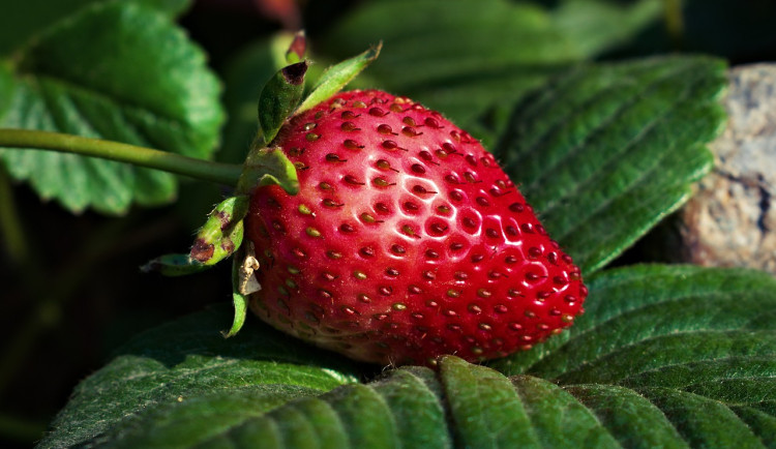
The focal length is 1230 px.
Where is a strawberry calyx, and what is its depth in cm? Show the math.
Location: (261, 172)
Edge pixels: (224, 335), (379, 43)
Apparent span = sqrt((379 - 224)^2 + (335 - 43)^2) = 331 px
Physical span ≈ 3.4 cm
Distance from the camera = focal length * physical span / apparent span = 1230 * 3.4 / 331 = 12.6 cm
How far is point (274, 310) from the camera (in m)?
0.132
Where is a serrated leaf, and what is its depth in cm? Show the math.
Location: (614, 150)
Edge pixels: (535, 208), (723, 67)
Apparent span = sqrt((723 - 535)^2 + (208 - 67)^2) = 235 px
Physical span ≈ 3.0 cm
Distance from the camera = focal length * physical span / apparent span = 1230 * 3.0 / 235 = 15.7 cm
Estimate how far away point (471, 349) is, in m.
0.133
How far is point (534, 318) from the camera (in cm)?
13.1
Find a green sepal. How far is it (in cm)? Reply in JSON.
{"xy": [242, 286], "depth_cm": 12.6}
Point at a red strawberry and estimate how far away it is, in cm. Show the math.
Location: (405, 239)
Edge pixels: (256, 189), (572, 317)
Apparent span = sqrt((572 - 256)^2 + (317 - 189)^2) = 341 px
Physical span ≈ 3.5 cm
Distance from the camera = focal length * physical span / apparent span = 1230 * 3.5 / 341 = 12.6 cm
